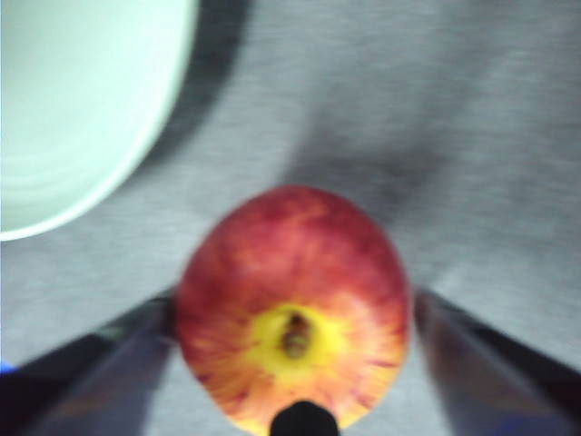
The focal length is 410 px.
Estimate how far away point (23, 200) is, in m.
0.172
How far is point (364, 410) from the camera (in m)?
0.108
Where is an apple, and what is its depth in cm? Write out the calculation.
Position in the image: (290, 255)
Edge pixels: (223, 219), (369, 409)
Size in the image = sqrt((369 - 223)**2 + (409 - 219)**2) = 240 px
True size ~ 6.3 cm
Distance = focal length * true size / size in the image = 410 * 6.3 / 240 = 10.8 cm
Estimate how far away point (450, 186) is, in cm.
15.2
